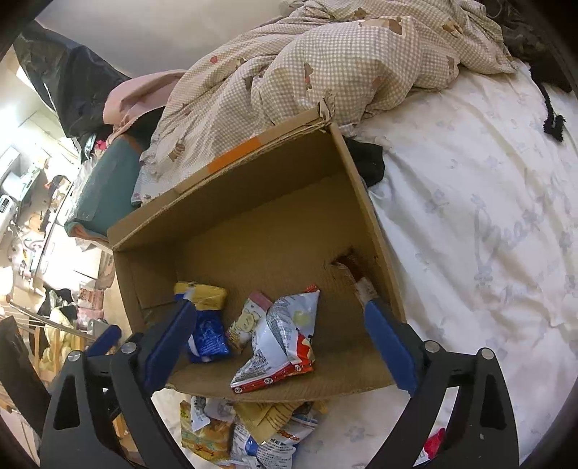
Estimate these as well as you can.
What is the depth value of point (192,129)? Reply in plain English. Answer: The range from the camera to point (192,129) is 0.493 m.
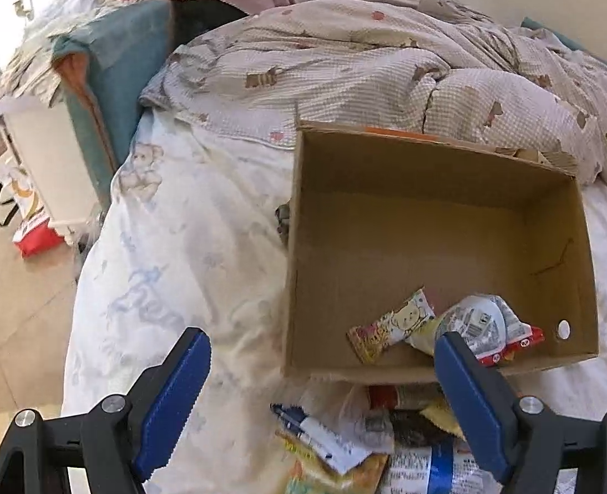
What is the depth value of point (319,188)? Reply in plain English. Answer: The range from the camera to point (319,188) is 0.345 m.
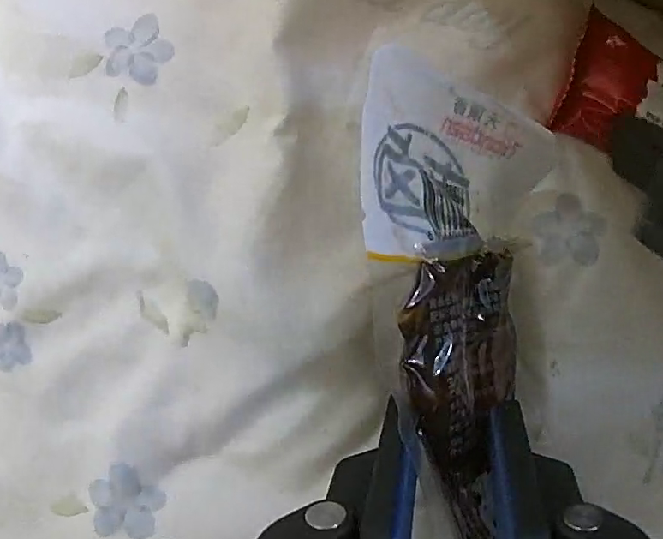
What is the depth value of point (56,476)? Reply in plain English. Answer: The range from the camera to point (56,476) is 0.130 m.
